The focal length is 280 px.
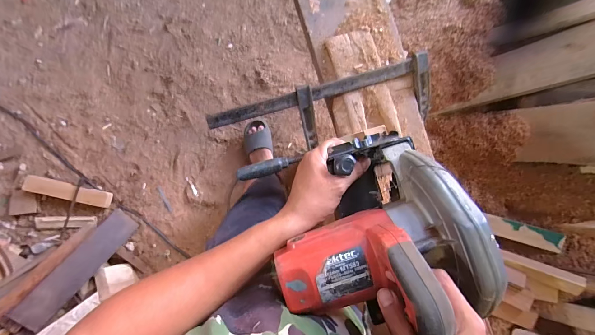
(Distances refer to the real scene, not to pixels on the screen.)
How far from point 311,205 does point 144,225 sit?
3.615ft

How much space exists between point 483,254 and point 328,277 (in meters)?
0.153

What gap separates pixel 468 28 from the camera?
123.5 centimetres

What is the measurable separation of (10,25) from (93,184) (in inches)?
30.41

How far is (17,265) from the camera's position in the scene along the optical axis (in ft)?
3.674

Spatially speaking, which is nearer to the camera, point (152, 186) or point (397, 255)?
point (397, 255)

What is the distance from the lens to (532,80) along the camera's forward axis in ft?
3.318

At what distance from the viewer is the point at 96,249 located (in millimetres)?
1145

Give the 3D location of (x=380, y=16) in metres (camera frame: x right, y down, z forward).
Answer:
(0.192, -0.348, 0.656)

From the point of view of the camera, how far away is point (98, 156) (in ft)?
4.009

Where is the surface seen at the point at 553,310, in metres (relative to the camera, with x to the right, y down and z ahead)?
(0.920, 0.514, 1.022)

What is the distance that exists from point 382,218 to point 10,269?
1471 millimetres

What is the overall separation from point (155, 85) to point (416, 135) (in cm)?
110.6

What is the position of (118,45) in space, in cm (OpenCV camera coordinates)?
(-78.5, -53.5, 124.6)

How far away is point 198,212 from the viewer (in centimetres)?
125.0

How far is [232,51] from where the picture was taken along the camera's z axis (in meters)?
1.274

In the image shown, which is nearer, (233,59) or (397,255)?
(397,255)

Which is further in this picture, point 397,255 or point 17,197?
point 17,197

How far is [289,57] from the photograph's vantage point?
130.0 cm

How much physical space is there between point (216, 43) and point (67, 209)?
3.122 feet

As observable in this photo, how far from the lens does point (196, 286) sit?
1.048 feet
